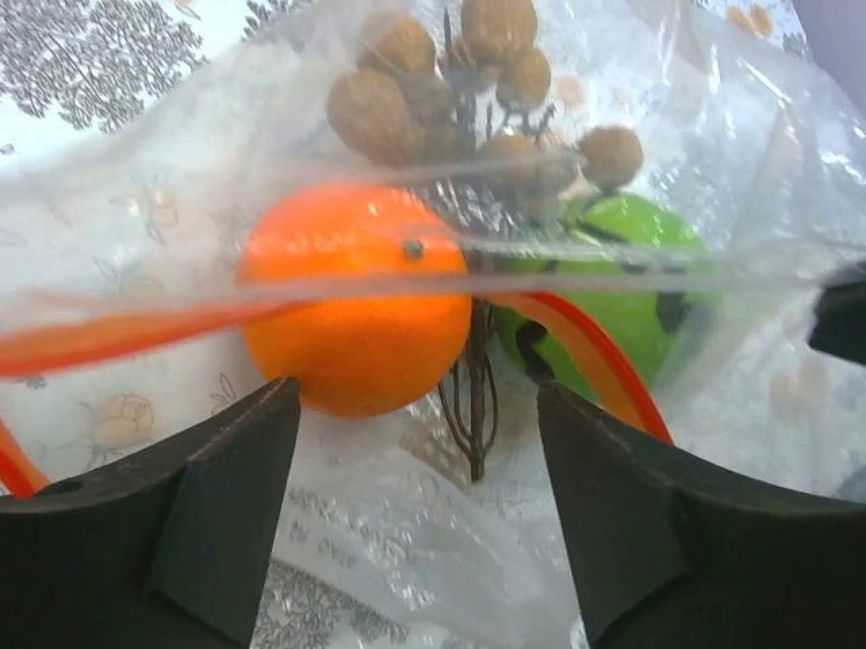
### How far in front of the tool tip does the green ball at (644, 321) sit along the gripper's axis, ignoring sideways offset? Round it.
0.03 metres.

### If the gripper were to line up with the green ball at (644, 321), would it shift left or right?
Right.

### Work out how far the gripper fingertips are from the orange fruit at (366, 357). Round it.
0.02 metres.

